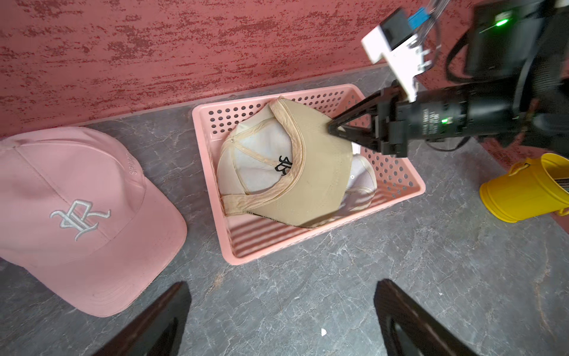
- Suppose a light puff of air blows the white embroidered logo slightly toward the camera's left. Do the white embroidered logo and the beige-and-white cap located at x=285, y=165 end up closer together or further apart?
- further apart
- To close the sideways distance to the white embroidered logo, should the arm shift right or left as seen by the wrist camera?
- left
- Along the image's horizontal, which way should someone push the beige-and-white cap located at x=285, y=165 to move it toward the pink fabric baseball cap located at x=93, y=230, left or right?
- left
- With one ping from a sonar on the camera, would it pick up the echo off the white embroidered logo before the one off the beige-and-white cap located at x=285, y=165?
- yes
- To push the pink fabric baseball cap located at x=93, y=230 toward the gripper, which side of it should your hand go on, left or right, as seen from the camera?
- left
